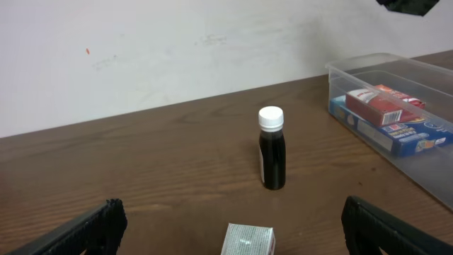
> A box must be placed so both the white cap at (271, 112) and the red pack are to its right in the image. Which one should it sit just beside, the red pack or the white cap at (271, 112)? Answer in JSON.
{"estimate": "the white cap"}
> Does the right half of the photo contain less or more of the blue box at (406, 138) than the left half? Answer in JSON.
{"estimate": "more"}
> With col = 1 - int(2 * x / width), which index would the red pack get, column 0 or column 1? Answer in JSON.
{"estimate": "column 0"}
> Would turning the camera left reduce the error in centring the container at (422, 80)? Answer in JSON.
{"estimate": "no"}
> To put the container at (422, 80) dead centre, is aiming the camera a bit more to the right the correct fix? Answer in JSON.
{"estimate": "yes"}
